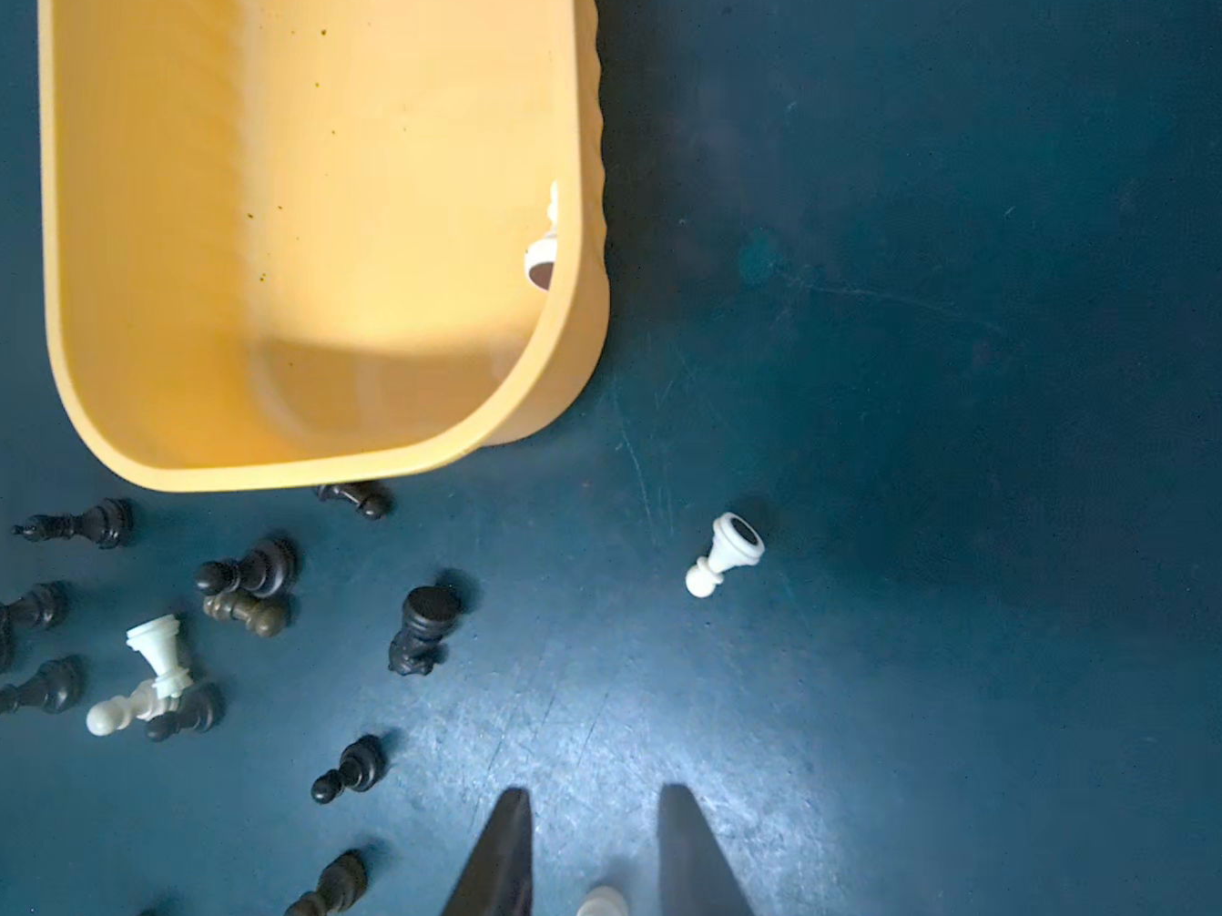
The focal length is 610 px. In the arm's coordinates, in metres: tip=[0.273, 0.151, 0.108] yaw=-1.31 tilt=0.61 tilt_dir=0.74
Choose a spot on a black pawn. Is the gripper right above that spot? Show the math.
Black pawn: at (361, 760)
Where the gripper would land: (675, 678)
Gap right in the image ≈ -0.112 m
Gap up in the image ≈ -0.034 m
Image right, in the arm's axes = (cos(yaw), sin(yaw)) = (cos(-1.31), sin(-1.31)) = (0.258, -0.966)
Image up, in the arm's axes = (-sin(yaw), cos(yaw)) = (0.966, 0.258)
Move = gap right × image right + gap up × image up = -0.112 × (0.258, -0.966) + (-0.034) × (0.966, 0.258) = (-0.062, 0.099) m
New position = tip + move = (0.273, 0.151) + (-0.062, 0.099) = (0.211, 0.250) m
Distance to move = √((-0.062)² + 0.099²) = 0.117 m
Lined up (within 0.02 m)? 0.117 ≥ 0.02, so no
